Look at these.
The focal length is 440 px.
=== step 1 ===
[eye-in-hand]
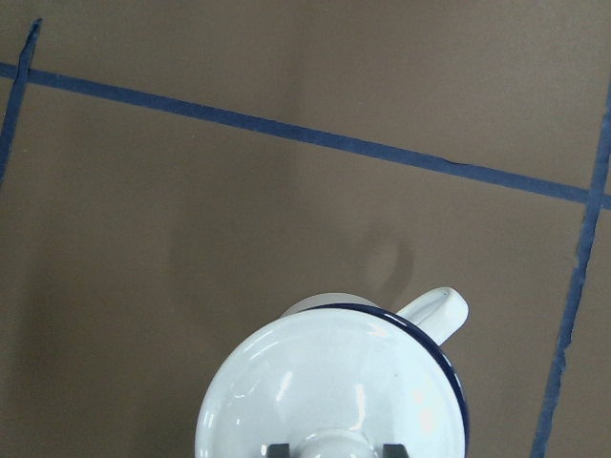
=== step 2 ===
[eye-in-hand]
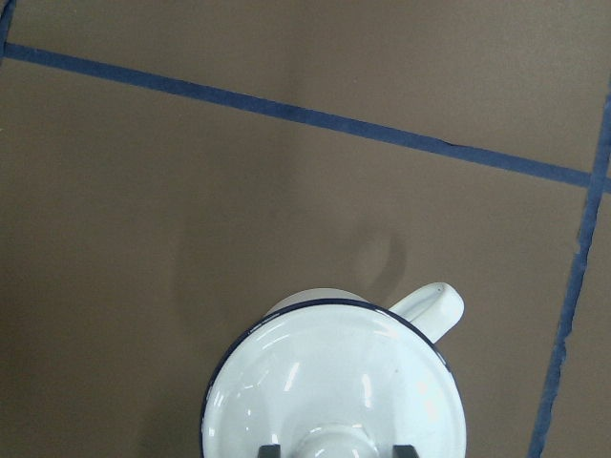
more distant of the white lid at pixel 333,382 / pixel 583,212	pixel 583,212
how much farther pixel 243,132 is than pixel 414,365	112mm
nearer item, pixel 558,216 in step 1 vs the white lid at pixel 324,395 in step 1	the white lid at pixel 324,395 in step 1
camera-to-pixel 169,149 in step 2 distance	282mm
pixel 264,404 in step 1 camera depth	169mm
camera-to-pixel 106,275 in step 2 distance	282mm
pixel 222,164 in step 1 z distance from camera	297mm
